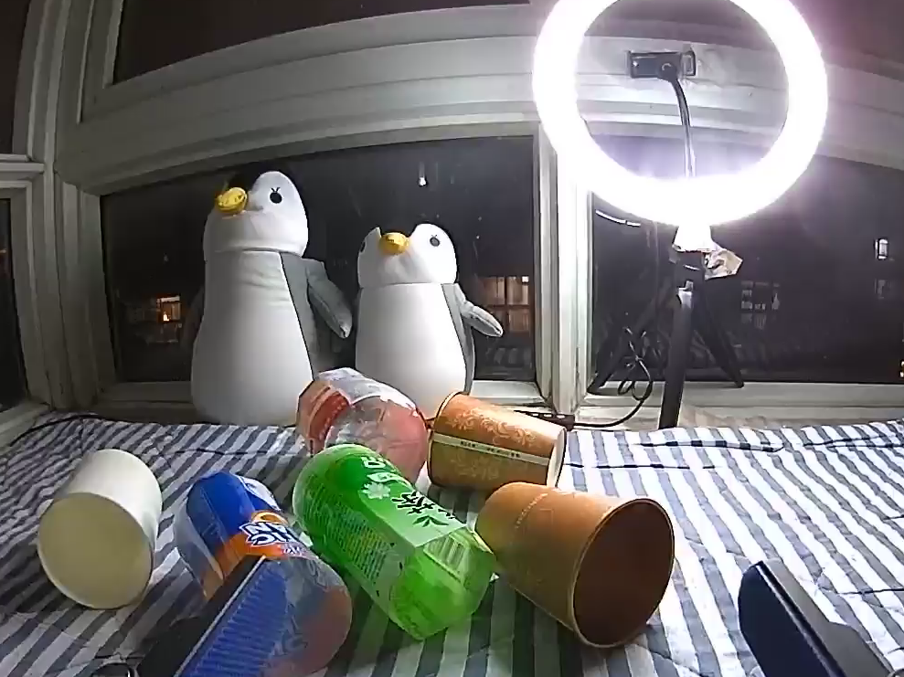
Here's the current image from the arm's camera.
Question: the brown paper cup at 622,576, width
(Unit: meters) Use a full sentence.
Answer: The span of the brown paper cup at 622,576 from edge to edge is 0.058 meters.

